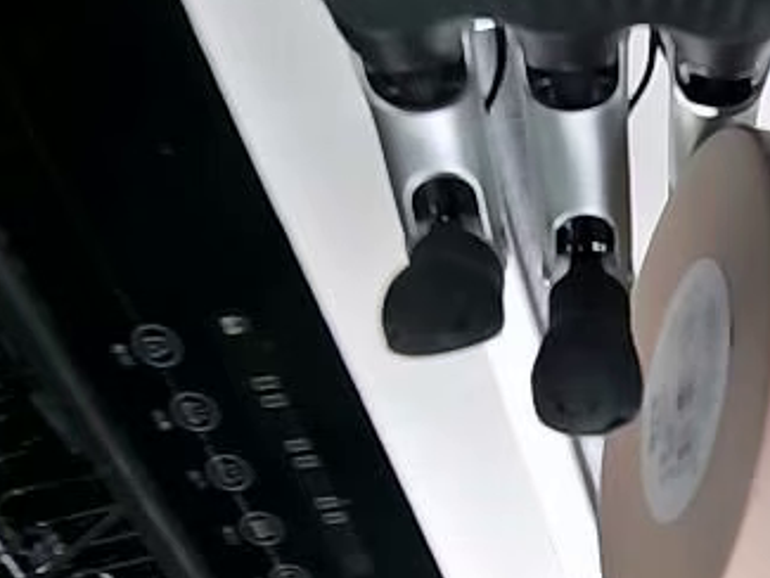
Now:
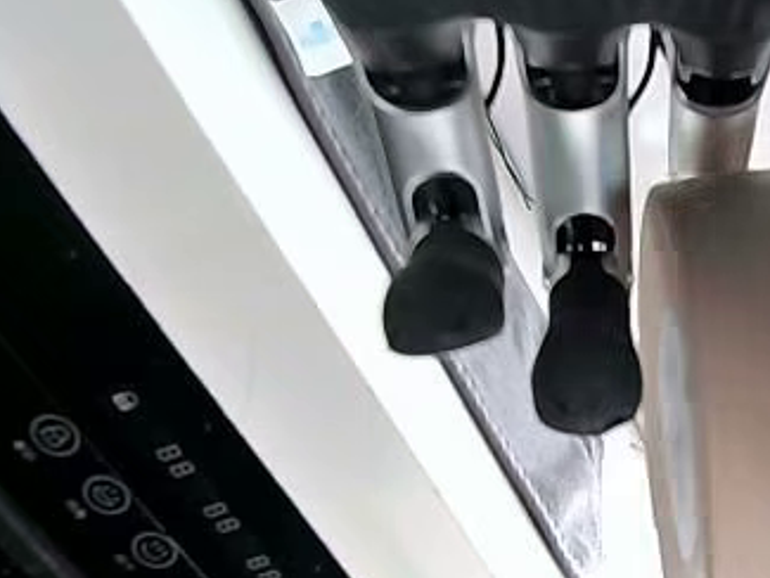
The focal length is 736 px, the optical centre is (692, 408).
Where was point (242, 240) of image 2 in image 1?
hidden
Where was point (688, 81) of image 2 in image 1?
on the gripper
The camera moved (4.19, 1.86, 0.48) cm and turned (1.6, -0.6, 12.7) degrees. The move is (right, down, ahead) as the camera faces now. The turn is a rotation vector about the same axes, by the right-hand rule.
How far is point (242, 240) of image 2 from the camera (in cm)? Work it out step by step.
Match in image 1: hidden, so can't triangulate
Depth by eye ≈ 19.6 cm
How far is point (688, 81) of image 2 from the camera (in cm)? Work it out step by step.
Match in image 1: it moves with the camera, so can't triangulate
Depth by eye ≈ 13.0 cm
